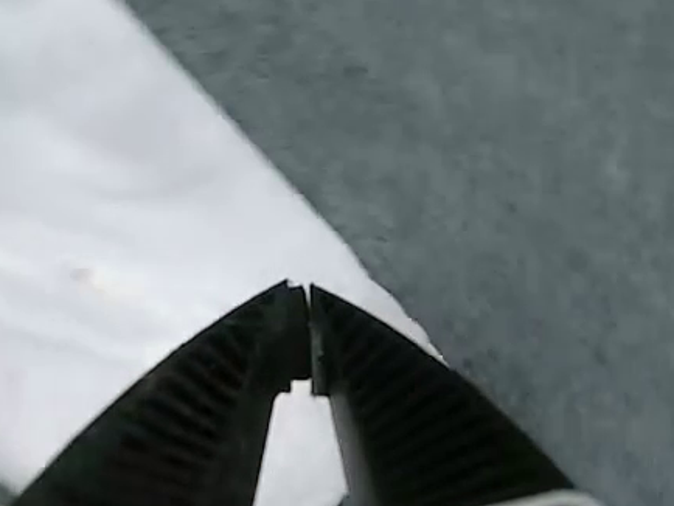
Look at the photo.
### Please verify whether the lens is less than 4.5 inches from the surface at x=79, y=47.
No

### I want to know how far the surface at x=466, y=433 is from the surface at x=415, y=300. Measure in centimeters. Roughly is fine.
Approximately 18 centimeters.

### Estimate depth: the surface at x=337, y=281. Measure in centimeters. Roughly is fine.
The depth is 27 centimeters.

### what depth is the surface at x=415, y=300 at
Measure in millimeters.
I'd say 279 millimeters.

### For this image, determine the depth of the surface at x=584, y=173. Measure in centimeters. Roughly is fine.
About 30 centimeters.

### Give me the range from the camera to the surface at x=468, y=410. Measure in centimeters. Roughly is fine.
Maybe 10 centimeters.

